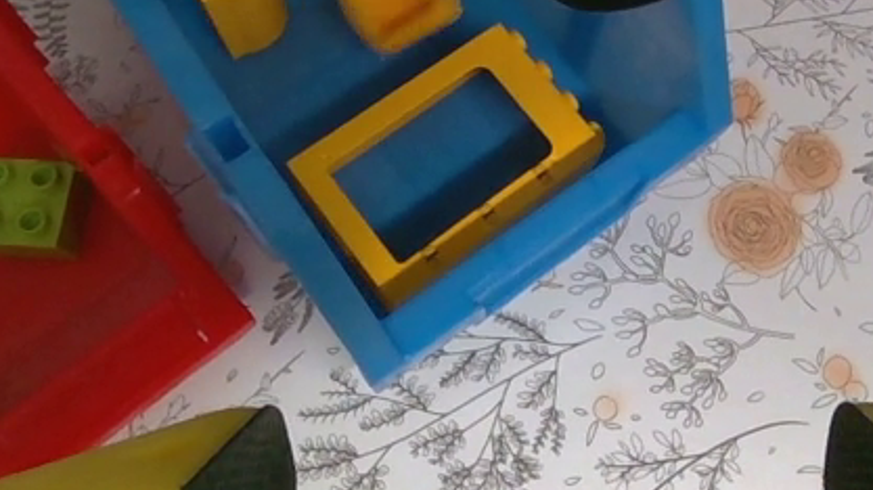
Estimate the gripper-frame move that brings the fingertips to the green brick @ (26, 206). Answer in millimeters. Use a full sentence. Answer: The hand-frame displacement from the fingertips to the green brick @ (26, 206) is 183 millimetres to the left, 71 millimetres down and 175 millimetres forward.
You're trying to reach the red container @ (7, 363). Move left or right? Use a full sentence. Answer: To reach the red container, the hand has to go left.
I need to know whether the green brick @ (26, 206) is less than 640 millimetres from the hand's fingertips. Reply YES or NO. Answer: YES.
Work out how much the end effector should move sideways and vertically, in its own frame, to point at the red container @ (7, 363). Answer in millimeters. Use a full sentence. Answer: To line the gripper up with the red container @ (7, 363) in its own frame, it should move 189 millimetres to the left and 119 millimetres down.
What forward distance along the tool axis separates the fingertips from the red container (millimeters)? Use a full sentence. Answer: The forward distance from the fingertips along the approach axis to the red container is 149 millimetres.
